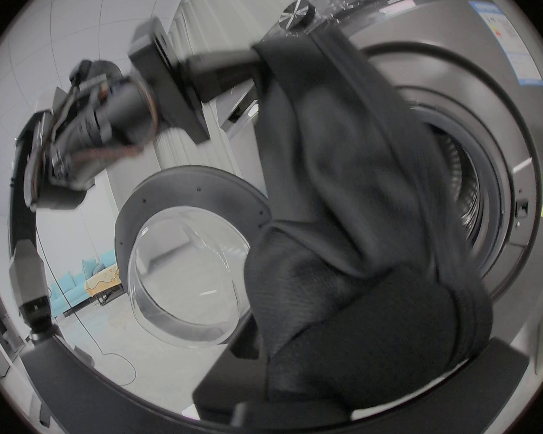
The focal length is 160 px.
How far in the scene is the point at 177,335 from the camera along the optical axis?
0.923 feet

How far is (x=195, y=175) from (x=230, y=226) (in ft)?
0.395

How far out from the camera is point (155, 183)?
278mm

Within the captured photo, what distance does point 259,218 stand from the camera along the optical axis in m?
0.310

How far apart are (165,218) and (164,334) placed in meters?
0.260

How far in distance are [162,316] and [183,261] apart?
0.176 meters

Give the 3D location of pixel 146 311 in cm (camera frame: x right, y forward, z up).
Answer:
(-29.0, 27.7, -22.2)

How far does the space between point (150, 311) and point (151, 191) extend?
11.10 inches

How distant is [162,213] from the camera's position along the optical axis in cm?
28.9

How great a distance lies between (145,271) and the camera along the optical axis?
0.977 feet

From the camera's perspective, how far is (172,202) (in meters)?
0.290

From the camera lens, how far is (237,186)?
0.980ft

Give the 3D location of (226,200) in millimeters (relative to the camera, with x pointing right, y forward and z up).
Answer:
(-87, 300, 32)

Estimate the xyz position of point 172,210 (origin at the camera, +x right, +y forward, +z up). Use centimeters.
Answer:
(-20.2, 29.1, 1.2)

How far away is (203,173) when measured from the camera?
11.37 inches

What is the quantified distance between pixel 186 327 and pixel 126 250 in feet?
0.786

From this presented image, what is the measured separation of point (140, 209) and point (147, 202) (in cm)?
2.5

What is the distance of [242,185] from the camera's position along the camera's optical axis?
1.002 feet
